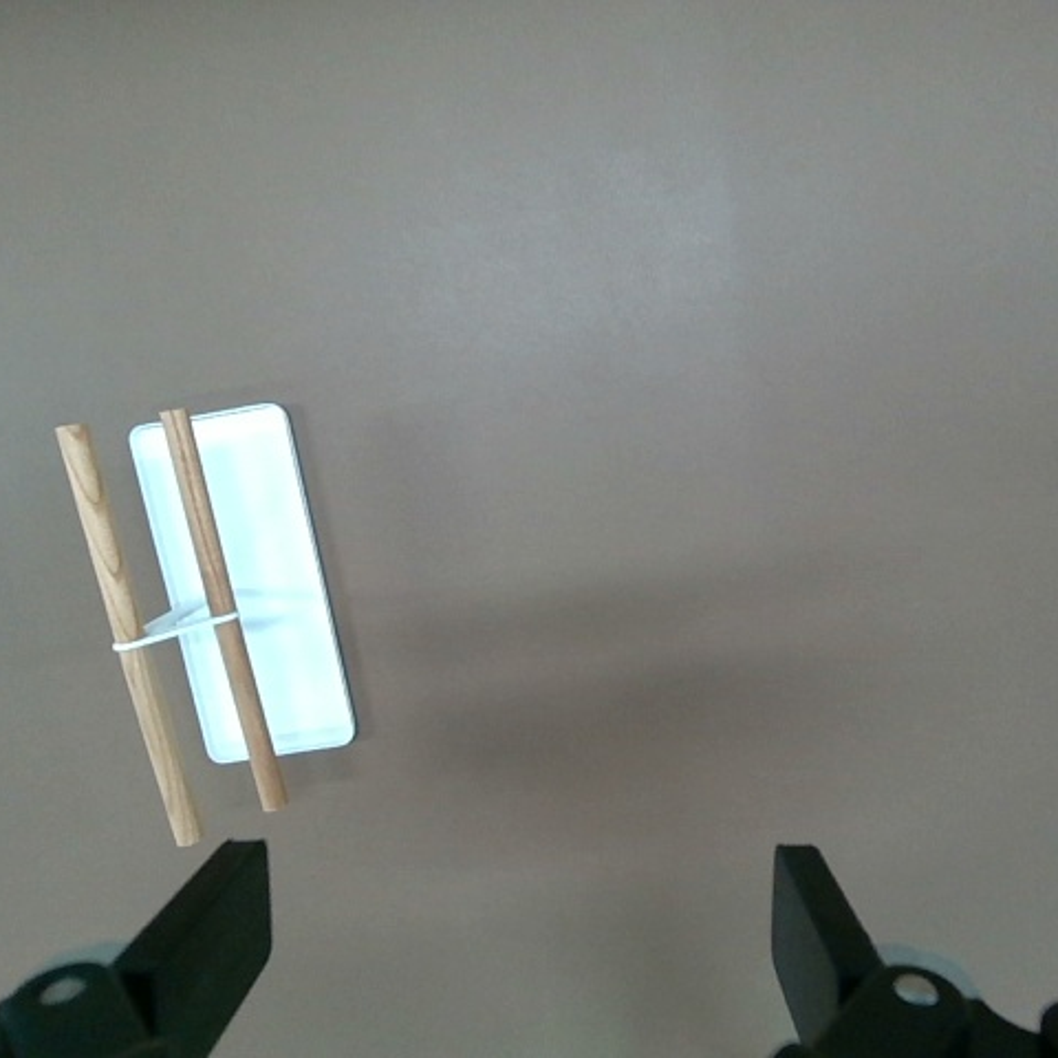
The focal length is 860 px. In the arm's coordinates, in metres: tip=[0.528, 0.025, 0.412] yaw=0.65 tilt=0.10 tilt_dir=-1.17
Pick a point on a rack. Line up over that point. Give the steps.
Rack: pixel (212, 620)
Going straight down, the gripper lands at: (580, 515)
Offset right in the picture ≈ -0.208 m
Offset up in the picture ≈ -0.042 m
Picture right, in the arm's axes = (cos(yaw), sin(yaw)) = (cos(0.65), sin(0.65)) = (0.796, 0.605)
Picture up, in the arm's axes = (-sin(yaw), cos(yaw)) = (-0.605, 0.796)
Move = offset right * picture right + offset up * picture up = -0.208 * (0.796, 0.605) + (-0.042) * (-0.605, 0.796) = (-0.140, -0.159) m
New position = tip + move = (0.528, 0.025) + (-0.140, -0.159) = (0.388, -0.134) m
Distance to move = sqrt((-0.140)^2 + (-0.159)^2) = 0.212 m
Lined up before the move (within 0.02 m)? 0.212 >= 0.02, so no
